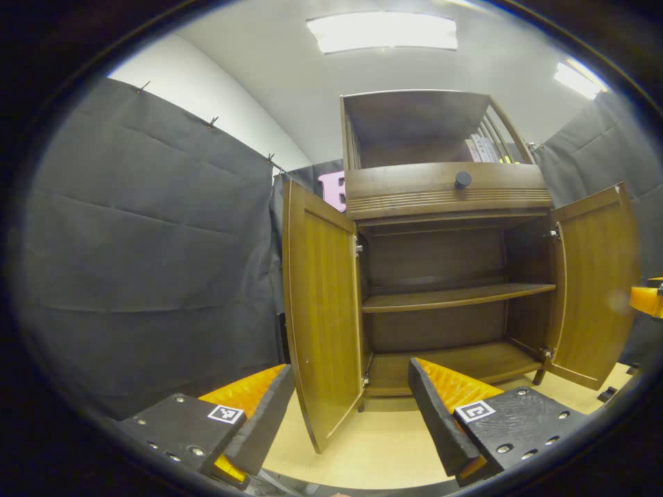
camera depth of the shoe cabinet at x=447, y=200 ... 18.9 inches.
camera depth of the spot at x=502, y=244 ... 26.9 inches.
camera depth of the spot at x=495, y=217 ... 17.6 inches.
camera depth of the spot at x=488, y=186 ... 17.3 inches.
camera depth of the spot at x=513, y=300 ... 25.3 inches.
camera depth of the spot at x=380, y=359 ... 28.7 inches.
